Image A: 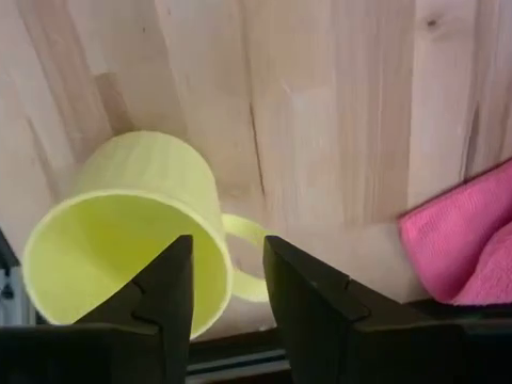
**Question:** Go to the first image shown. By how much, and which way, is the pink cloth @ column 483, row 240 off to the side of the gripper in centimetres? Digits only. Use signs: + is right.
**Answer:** +18.6

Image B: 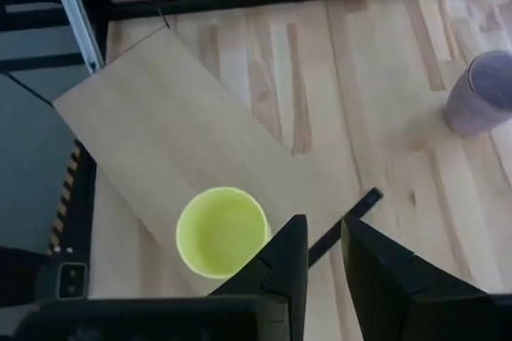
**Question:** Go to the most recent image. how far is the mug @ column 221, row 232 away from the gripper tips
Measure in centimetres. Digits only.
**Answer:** 28.9

